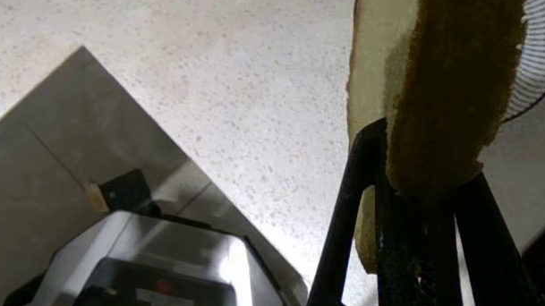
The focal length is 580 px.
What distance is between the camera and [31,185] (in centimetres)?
52.3

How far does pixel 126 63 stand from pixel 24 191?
0.139 meters

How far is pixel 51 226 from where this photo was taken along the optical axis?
0.517m

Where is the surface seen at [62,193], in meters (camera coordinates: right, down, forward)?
(-0.177, 0.035, 0.519)

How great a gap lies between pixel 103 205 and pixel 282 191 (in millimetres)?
153

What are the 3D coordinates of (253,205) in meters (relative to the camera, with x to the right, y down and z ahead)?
(-0.015, 0.045, 0.497)

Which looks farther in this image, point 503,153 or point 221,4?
point 221,4

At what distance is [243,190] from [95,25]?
0.196 metres

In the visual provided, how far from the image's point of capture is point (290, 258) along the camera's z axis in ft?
1.604

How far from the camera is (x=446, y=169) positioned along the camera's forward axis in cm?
8.3

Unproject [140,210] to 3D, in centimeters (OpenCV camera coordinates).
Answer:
(-11.0, 5.0, 50.9)

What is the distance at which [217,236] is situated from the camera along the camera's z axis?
0.494 m

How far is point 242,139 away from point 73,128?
147 mm

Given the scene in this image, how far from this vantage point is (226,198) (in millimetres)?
504

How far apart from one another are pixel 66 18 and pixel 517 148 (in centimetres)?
41.1

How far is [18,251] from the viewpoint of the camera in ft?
1.698

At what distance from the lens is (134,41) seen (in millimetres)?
527

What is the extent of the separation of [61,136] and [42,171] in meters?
0.034

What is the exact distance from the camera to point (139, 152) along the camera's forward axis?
1.691 feet
